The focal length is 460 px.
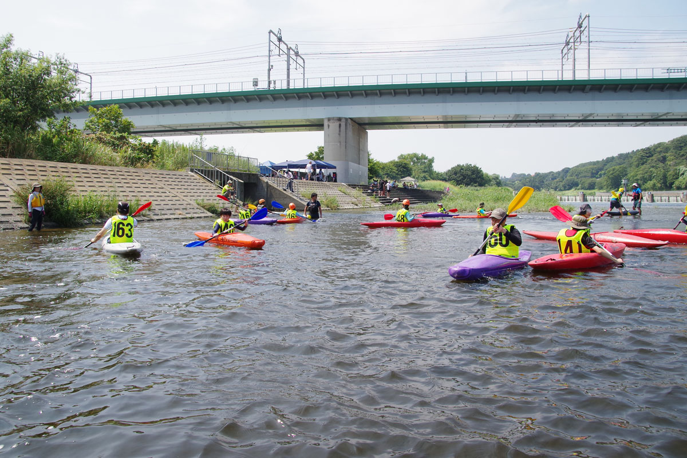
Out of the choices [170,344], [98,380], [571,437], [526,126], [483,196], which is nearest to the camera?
[571,437]

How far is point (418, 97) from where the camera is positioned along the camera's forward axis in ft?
128

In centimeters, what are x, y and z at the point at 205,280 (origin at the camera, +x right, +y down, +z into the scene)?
(-214, 80, 709)

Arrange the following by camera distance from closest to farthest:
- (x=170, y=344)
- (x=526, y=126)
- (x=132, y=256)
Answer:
(x=170, y=344) → (x=132, y=256) → (x=526, y=126)

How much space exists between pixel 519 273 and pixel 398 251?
3.39 meters

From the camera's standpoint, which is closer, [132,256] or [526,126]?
[132,256]

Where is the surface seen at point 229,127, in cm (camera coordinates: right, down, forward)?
(-1160, -1031, 4656)

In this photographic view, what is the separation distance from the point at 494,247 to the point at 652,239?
709 centimetres

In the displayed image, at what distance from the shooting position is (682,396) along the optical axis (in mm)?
3197

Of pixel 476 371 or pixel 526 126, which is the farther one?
pixel 526 126

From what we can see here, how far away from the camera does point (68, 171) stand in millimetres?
17609

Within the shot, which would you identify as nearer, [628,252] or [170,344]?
[170,344]

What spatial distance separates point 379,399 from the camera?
10.4 feet

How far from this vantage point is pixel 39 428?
9.09ft

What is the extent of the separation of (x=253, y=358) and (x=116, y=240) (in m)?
6.61

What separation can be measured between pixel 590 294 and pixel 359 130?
40774 mm

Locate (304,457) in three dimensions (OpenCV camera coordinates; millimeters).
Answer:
(-213, 1260, 2514)

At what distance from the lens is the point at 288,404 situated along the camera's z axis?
3105mm

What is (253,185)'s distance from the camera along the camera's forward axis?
29.5 meters

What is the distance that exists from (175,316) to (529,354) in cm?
369

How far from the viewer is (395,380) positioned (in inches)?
137

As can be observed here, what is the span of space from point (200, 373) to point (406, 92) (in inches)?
1509

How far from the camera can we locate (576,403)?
3.12m
